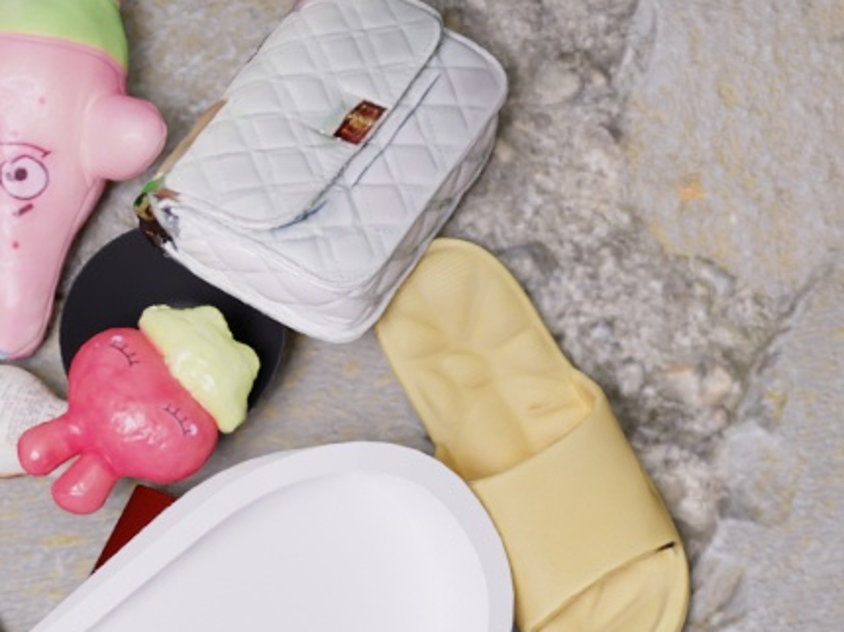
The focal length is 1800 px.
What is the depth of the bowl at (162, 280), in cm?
100.0
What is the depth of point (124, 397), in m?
0.923
